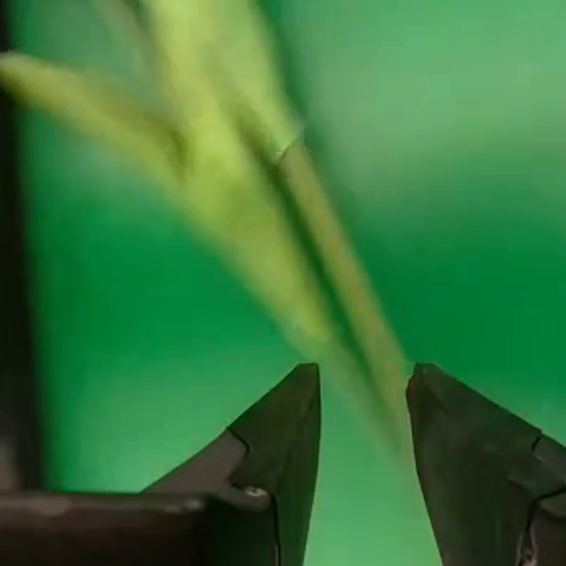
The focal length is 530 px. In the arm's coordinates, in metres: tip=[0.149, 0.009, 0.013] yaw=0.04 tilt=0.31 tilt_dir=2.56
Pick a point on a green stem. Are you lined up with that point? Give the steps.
Green stem: pixel (337, 283)
Going straight down, the gripper lands at: (372, 344)
Error right in the image ≈ -0.009 m
Error up in the image ≈ 0.016 m
Image right, in the arm's axes = (cos(yaw), sin(yaw)) = (cos(0.04), sin(0.04)) = (0.999, 0.040)
Image up, in the arm's axes = (-sin(yaw), cos(yaw)) = (-0.040, 0.999)
Move = error right × image right + error up × image up = -0.009 × (0.999, 0.040) + 0.016 × (-0.040, 0.999) = (-0.010, 0.016) m
Target = tip + move = (0.149, 0.009) + (-0.010, 0.016) = (0.139, 0.025) m
Distance to move = √((-0.010)² + 0.016²) = 0.019 m
Lined up (within 0.02 m)? 0.019 < 0.02, so yes
